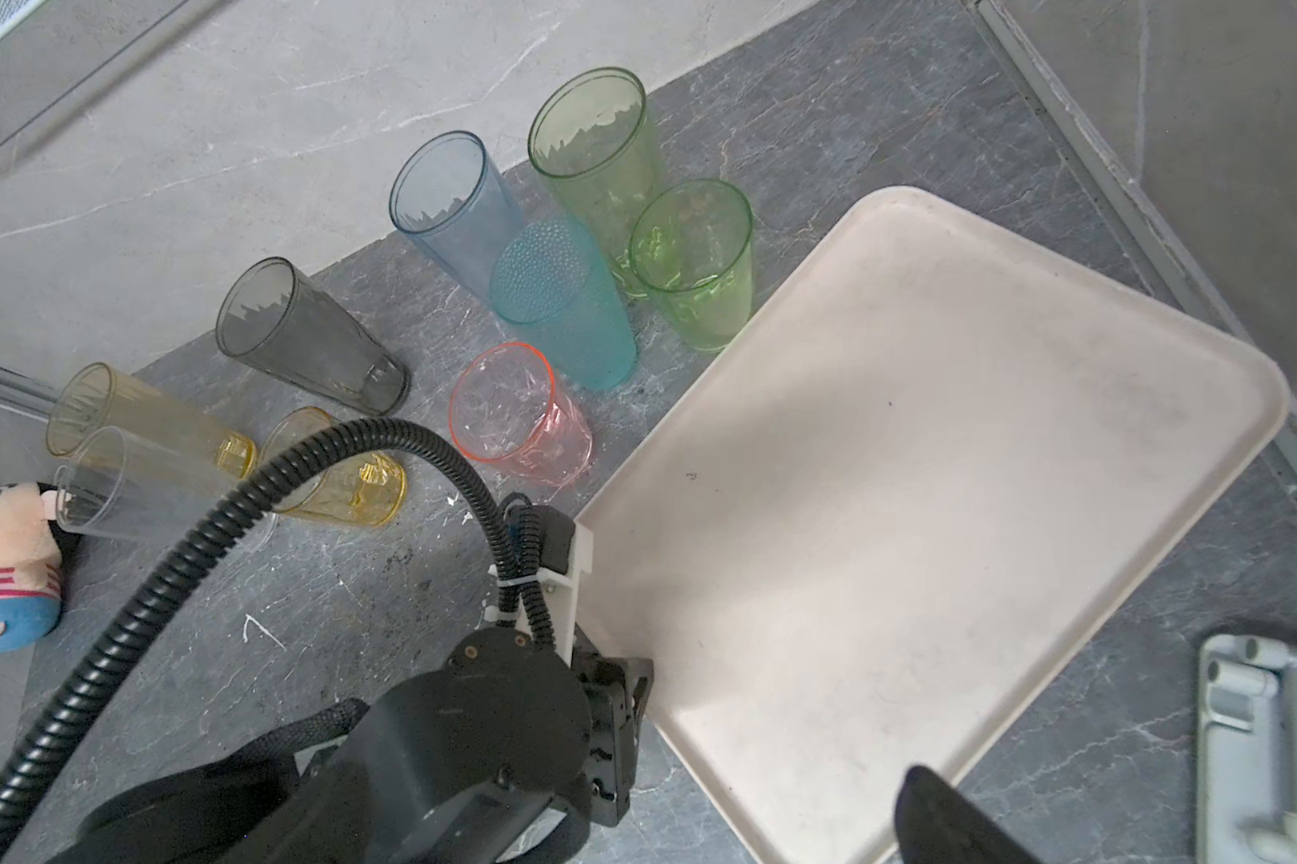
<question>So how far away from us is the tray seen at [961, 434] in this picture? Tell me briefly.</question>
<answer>Looks like 0.344 m.</answer>
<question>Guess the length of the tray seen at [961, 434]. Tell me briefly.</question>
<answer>It's 0.390 m long.</answer>
